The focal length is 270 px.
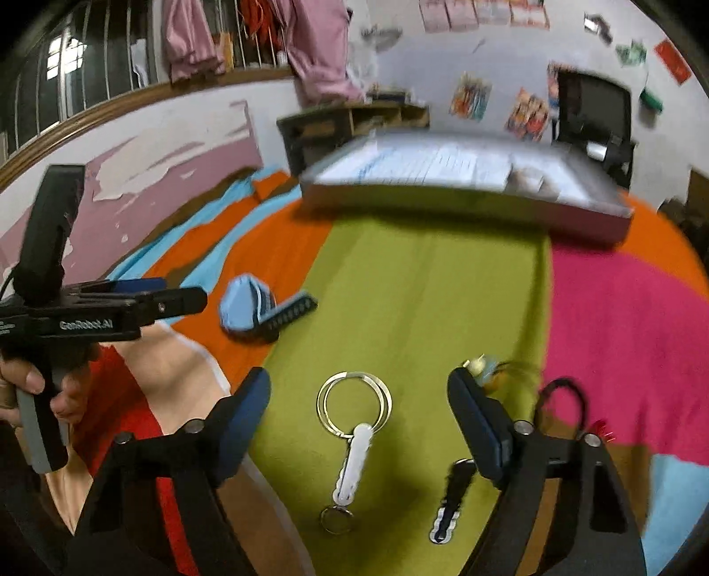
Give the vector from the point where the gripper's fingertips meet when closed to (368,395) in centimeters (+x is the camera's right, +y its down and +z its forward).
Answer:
(0.7, 2.9, 4.9)

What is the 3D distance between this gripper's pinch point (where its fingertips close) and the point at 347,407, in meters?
0.058

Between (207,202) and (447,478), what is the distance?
1019 millimetres

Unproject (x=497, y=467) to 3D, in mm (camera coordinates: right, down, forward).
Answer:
(41, 49, 60)

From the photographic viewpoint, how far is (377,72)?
5.203ft

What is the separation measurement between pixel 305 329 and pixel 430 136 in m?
0.386

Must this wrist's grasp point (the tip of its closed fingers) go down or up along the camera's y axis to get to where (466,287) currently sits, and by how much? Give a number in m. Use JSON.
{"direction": "up", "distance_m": 0.046}

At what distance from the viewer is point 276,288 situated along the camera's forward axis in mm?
253

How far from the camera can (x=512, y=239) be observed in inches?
8.15

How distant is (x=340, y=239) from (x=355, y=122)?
1060 millimetres

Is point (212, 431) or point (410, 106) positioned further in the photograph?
point (410, 106)

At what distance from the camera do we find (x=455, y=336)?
18.8cm

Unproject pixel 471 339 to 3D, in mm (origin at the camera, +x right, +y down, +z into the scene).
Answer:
(84, 29, 183)

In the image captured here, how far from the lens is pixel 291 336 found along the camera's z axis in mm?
197

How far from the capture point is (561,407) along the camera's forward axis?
0.442ft

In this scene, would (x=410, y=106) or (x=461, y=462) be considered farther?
(x=410, y=106)

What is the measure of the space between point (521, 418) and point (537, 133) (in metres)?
2.082

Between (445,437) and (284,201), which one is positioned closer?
(445,437)

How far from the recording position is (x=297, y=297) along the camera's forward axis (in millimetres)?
190

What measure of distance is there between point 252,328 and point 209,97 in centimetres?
109.7

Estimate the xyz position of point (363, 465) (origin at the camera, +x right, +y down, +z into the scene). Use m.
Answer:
(0.005, 0.105, 0.149)

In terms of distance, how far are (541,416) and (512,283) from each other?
105mm

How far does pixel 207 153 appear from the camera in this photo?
0.837m

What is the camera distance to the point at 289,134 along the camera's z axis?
3.593 ft

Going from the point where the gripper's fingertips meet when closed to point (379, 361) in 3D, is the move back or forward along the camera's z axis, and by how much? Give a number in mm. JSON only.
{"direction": "forward", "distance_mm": 61}

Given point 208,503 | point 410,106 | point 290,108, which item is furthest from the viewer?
point 410,106

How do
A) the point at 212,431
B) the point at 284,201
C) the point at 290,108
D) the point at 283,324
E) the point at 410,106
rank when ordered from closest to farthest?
the point at 212,431 → the point at 283,324 → the point at 284,201 → the point at 290,108 → the point at 410,106
